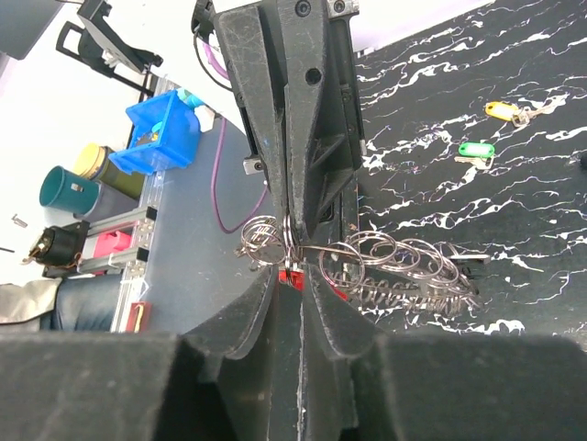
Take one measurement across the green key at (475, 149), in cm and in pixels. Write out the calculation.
True size ≈ 4.6 cm
Edge pixels: (460, 148), (493, 151)
Apparent size = √((493 − 460)² + (151 − 148)²) = 33 px
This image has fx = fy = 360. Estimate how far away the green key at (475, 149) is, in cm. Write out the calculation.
Depth = focal length × true size ÷ apparent size = 360 × 4.6 ÷ 33 = 50.2 cm
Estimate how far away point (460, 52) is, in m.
0.60
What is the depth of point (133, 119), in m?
1.00
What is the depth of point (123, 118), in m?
2.50
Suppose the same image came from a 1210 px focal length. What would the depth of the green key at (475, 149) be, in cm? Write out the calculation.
Depth = focal length × true size ÷ apparent size = 1210 × 4.6 ÷ 33 = 168.7 cm
